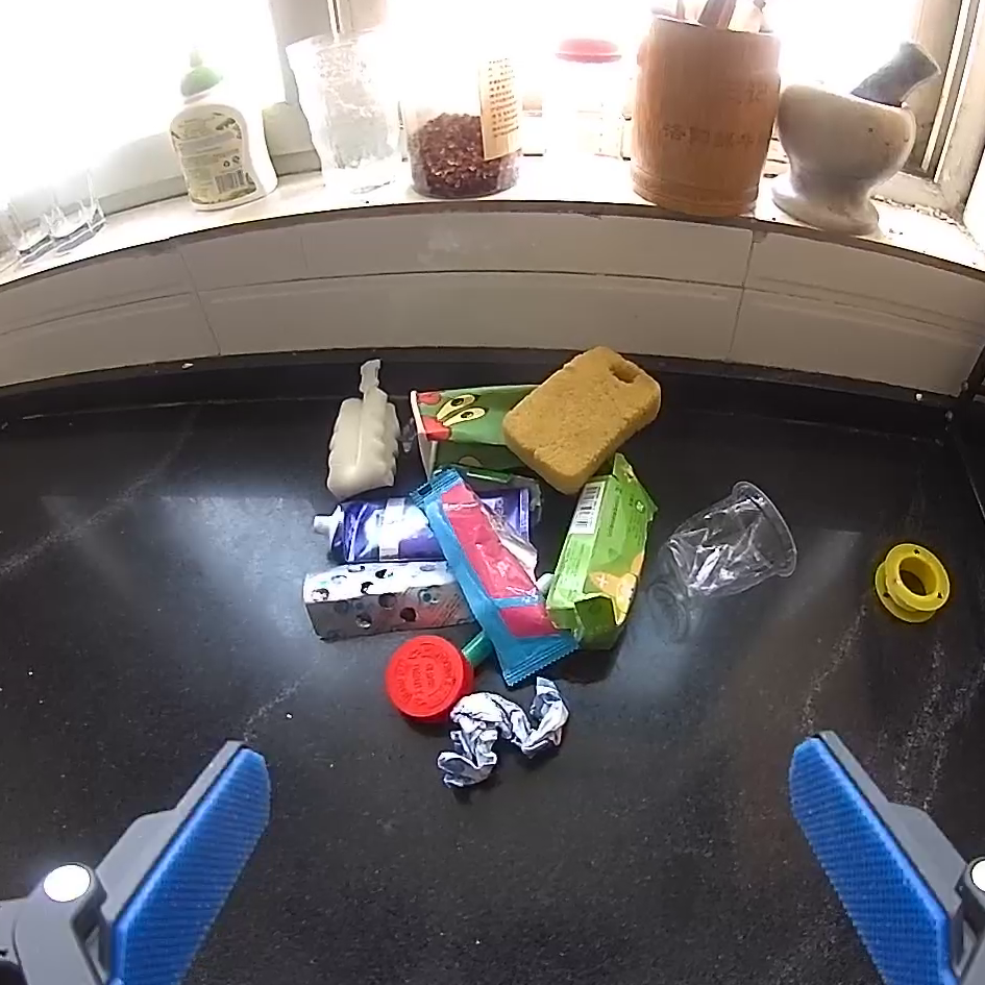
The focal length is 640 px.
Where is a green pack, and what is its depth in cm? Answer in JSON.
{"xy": [604, 550], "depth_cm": 37.7}
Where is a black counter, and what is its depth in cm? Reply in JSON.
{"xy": [633, 877], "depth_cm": 32.0}
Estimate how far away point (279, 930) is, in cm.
30.2
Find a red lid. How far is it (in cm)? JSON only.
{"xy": [429, 679], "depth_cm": 36.2}
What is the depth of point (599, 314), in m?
0.46
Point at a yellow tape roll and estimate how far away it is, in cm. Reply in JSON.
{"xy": [909, 582], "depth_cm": 41.0}
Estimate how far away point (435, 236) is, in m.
0.41
